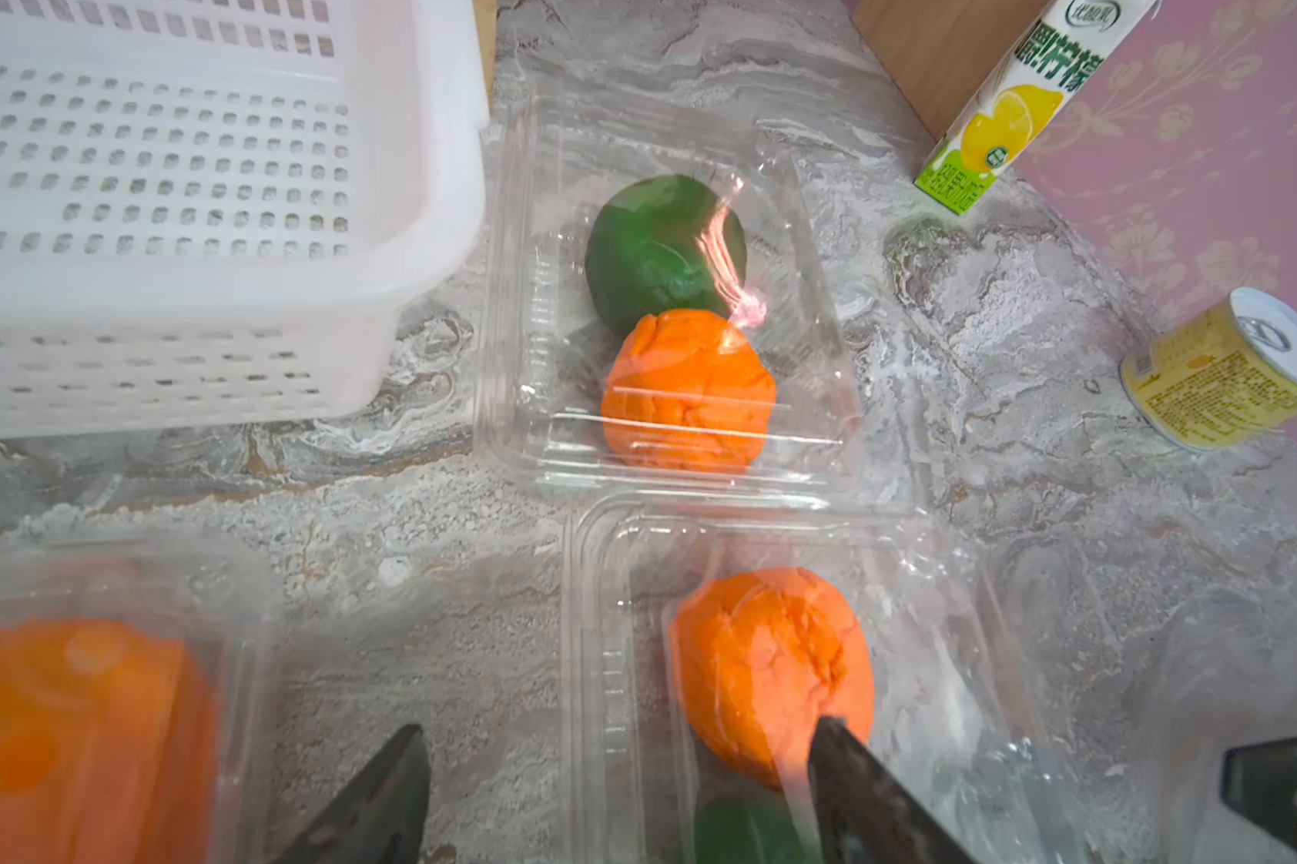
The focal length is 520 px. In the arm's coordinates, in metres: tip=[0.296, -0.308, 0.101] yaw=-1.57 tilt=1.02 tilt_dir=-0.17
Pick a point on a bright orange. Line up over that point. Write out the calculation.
Bright orange: at (769, 637)
Going straight down, the gripper lands at: (548, 756)
Offset right in the picture ≈ 0.056 m
Offset up in the picture ≈ 0.028 m
Picture right, in the arm's axes = (cos(yaw), sin(yaw)) = (cos(-1.57), sin(-1.57)) = (0.001, -1.000)
Picture up, in the arm's axes = (-sin(yaw), cos(yaw)) = (1.000, 0.001)
Move = offset right × picture right + offset up × picture up = 0.056 × (0.001, -1.000) + 0.028 × (1.000, 0.001) = (0.028, -0.056) m
New position = tip + move = (0.296, -0.308) + (0.028, -0.056) = (0.324, -0.364) m
Length of the move = √(0.028² + (-0.056)²) = 0.063 m
Lined up to begin with (within 0.02 m)? 0.063 ≥ 0.02, so no
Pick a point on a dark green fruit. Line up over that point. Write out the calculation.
Dark green fruit: at (651, 274)
Going straight down, the gripper lands at: (548, 756)
Offset right in the picture ≈ 0.023 m
Offset up in the picture ≈ 0.162 m
Picture right, in the arm's axes = (cos(yaw), sin(yaw)) = (cos(-1.57), sin(-1.57)) = (0.001, -1.000)
Picture up, in the arm's axes = (-sin(yaw), cos(yaw)) = (1.000, 0.001)
Move = offset right × picture right + offset up × picture up = 0.023 × (0.001, -1.000) + 0.162 × (1.000, 0.001) = (0.162, -0.023) m
New position = tip + move = (0.296, -0.308) + (0.162, -0.023) = (0.458, -0.331) m
Length of the move = √(0.162² + (-0.023)²) = 0.164 m
Lined up to begin with (within 0.02 m)? 0.164 ≥ 0.02, so no
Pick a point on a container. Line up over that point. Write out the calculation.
Container: at (183, 187)
Going straight down, the gripper lands at: (548, 756)
Offset right in the picture ≈ -0.174 m
Offset up in the picture ≈ 0.200 m
Picture right, in the arm's axes = (cos(yaw), sin(yaw)) = (cos(-1.57), sin(-1.57)) = (0.001, -1.000)
Picture up, in the arm's axes = (-sin(yaw), cos(yaw)) = (1.000, 0.001)
Move = offset right × picture right + offset up × picture up = -0.174 × (0.001, -1.000) + 0.200 × (1.000, 0.001) = (0.200, 0.174) m
New position = tip + move = (0.296, -0.308) + (0.200, 0.174) = (0.496, -0.134) m
Length of the move = √(0.200² + 0.174²) = 0.265 m
Lined up to begin with (within 0.02 m)? 0.265 ≥ 0.02, so no
